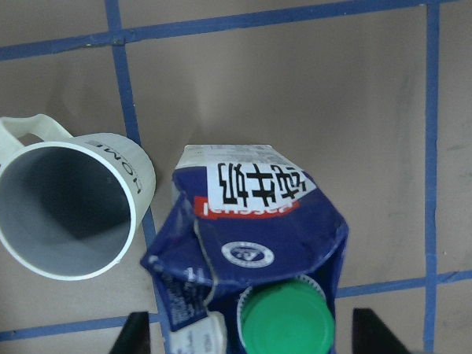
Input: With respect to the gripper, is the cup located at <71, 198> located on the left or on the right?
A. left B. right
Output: A
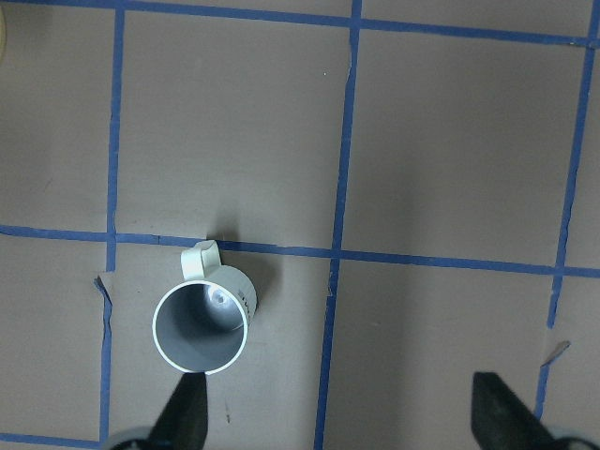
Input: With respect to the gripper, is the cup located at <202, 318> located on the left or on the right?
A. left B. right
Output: A
